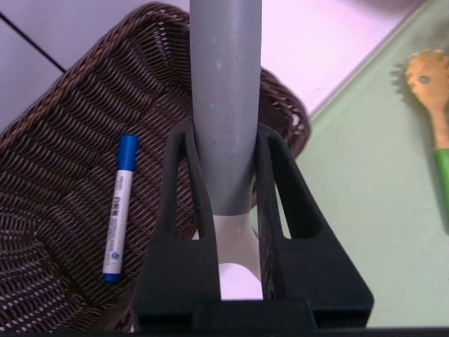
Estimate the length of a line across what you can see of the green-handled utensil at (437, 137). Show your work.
Physical span: about 16.5 cm
Edges: (426, 49), (447, 215)
Span in the image = sqrt((447 - 426)^2 + (215 - 49)^2) = 167 px
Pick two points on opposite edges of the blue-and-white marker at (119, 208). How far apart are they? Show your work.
Physical span: about 14.9 cm
Edges: (110, 284), (129, 135)
Span in the image = sqrt((129 - 110)^2 + (284 - 135)^2) = 150 px
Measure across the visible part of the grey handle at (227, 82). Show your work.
Physical span: about 2.8 cm
Edges: (191, 82), (259, 82)
Span in the image = 259 - 191 = 68 px
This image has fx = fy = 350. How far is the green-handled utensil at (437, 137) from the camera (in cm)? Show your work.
Distance = focal length * physical span / span in the image = 350 * 16.5 / 167 = 34.6 cm
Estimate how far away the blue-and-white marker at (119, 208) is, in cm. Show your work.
Distance = focal length * physical span / span in the image = 350 * 14.9 / 150 = 34.8 cm
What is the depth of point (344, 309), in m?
0.085
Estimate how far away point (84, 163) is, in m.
0.380
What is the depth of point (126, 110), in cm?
37.8
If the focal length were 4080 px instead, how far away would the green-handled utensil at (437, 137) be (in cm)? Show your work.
Distance = focal length * physical span / span in the image = 4080 * 16.5 / 167 = 403.1 cm
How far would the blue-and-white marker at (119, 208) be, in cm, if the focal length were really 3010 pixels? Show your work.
Distance = focal length * physical span / span in the image = 3010 * 14.9 / 150 = 299.0 cm
